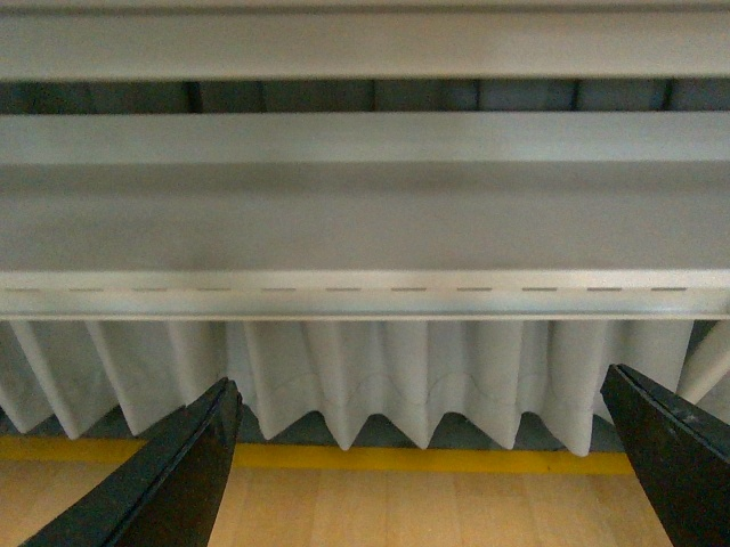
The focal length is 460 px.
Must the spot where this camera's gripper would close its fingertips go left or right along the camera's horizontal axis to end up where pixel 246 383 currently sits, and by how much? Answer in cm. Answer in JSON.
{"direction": "left", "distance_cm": 21.7}

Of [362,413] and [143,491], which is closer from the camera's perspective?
[143,491]

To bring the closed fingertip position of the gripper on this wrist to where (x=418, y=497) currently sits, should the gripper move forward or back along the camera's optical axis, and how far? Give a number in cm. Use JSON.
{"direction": "forward", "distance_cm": 64.4}

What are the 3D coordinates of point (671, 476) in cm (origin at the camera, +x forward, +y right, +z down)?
(8.1, 5.5, 3.6)

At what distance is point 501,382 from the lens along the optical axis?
0.778 meters

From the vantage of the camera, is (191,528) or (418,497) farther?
(418,497)

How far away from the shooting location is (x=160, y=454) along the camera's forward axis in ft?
0.243

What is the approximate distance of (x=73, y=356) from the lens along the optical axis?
82.9 centimetres

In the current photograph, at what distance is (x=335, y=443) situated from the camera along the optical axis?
784 millimetres

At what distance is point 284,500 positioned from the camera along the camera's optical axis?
747 millimetres

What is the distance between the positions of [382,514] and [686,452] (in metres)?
0.743

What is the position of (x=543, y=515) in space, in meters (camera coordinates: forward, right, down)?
(0.721, 0.285, 0.380)

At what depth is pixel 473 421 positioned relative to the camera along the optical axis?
76.3 centimetres

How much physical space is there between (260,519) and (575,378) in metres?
0.562

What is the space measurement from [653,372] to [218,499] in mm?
816

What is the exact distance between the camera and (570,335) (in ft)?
2.404

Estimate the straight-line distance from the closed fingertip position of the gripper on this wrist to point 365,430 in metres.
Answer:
0.716

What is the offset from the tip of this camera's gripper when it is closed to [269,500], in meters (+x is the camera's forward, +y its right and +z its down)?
(0.638, -0.164, 0.341)

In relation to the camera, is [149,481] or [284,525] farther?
[284,525]

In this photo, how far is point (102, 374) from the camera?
79.9 cm

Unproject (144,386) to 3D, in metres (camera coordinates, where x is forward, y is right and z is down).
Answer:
(0.780, -0.382, 0.187)

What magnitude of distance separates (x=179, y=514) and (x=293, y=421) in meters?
0.723

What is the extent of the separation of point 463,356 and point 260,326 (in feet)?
1.180

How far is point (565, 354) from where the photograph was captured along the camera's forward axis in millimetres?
741

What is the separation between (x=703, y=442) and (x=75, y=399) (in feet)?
2.932
